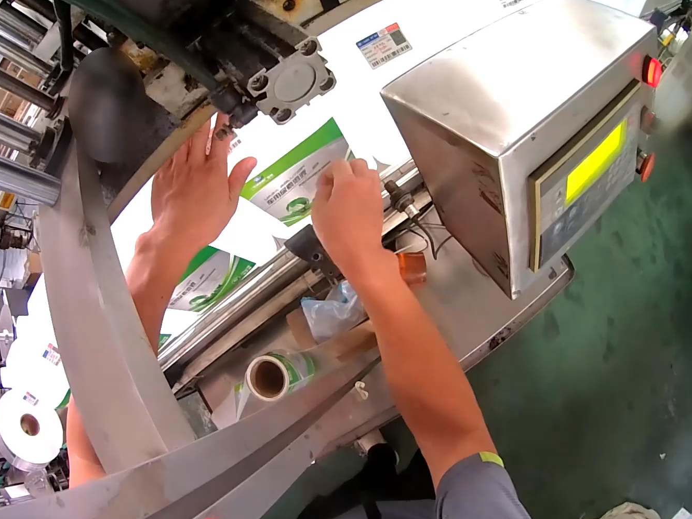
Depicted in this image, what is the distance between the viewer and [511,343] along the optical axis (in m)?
1.16

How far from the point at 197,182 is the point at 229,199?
0.04 meters

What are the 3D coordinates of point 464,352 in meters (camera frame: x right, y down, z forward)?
(0.294, 0.223, 0.725)

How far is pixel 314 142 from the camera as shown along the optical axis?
15.02 inches

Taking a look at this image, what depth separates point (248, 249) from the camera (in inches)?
21.02

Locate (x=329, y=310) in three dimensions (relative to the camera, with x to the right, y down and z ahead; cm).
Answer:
(-3.3, 10.6, 65.7)

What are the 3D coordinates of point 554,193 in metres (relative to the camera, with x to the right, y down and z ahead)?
(0.140, -0.046, 0.178)

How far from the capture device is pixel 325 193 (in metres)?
0.38

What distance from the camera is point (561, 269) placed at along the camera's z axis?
0.65 metres

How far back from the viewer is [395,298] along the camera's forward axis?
339mm

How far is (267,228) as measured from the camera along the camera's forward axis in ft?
2.09

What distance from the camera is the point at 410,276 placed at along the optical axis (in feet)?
2.23

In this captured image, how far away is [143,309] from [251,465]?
0.22 m

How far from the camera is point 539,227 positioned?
0.20m
